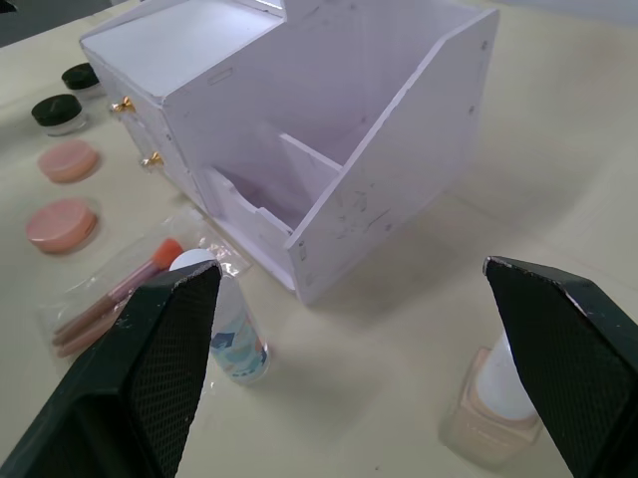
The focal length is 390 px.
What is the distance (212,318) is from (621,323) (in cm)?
7.9

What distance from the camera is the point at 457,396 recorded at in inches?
8.71

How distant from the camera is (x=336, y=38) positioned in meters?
0.318

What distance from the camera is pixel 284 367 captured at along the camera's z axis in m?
0.246

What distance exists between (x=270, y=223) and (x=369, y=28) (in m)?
0.205

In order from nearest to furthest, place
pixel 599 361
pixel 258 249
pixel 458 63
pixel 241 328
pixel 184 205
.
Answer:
pixel 599 361
pixel 241 328
pixel 458 63
pixel 258 249
pixel 184 205

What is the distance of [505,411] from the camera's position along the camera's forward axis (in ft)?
0.519

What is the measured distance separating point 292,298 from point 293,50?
186 millimetres

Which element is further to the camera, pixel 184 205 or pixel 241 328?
pixel 184 205

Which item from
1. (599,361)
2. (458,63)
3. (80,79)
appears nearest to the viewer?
(599,361)

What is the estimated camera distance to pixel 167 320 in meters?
0.067

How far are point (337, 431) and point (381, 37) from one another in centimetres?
29.9

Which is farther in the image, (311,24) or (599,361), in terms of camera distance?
(311,24)

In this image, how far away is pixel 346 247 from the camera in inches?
10.71

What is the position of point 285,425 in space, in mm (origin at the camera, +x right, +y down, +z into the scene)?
(-20, 107, 223)

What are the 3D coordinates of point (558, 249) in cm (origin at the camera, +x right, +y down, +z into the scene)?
(17.0, 0.9, 27.8)

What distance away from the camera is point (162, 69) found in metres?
0.273

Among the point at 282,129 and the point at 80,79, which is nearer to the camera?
the point at 282,129

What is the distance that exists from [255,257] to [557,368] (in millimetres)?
243

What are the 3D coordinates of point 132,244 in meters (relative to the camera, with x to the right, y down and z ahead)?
(-0.158, 0.006, 0.328)

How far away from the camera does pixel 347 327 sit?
0.851 feet

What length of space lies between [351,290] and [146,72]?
0.693 feet

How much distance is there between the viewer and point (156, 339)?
0.063 metres
